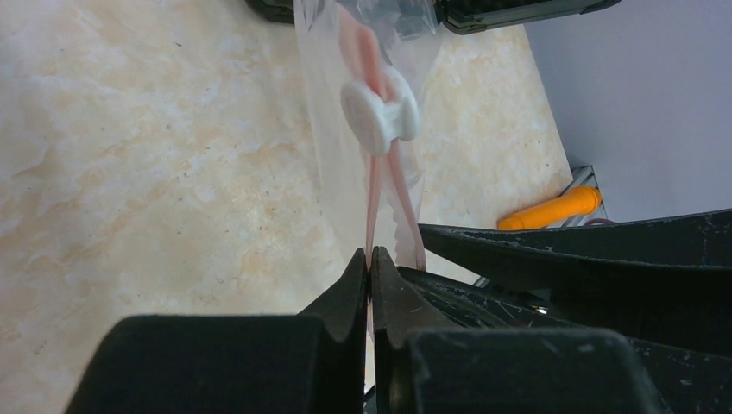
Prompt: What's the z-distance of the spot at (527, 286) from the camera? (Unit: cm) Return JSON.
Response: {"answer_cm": 15.6}

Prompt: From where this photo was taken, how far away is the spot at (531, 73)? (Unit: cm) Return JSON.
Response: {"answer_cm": 60.3}

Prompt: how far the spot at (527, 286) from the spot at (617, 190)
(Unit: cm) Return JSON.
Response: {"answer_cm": 64.3}

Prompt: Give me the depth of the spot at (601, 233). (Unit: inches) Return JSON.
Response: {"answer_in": 5.1}

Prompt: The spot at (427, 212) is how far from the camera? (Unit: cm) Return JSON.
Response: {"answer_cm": 44.4}

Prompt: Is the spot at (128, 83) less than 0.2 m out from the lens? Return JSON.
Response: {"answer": false}

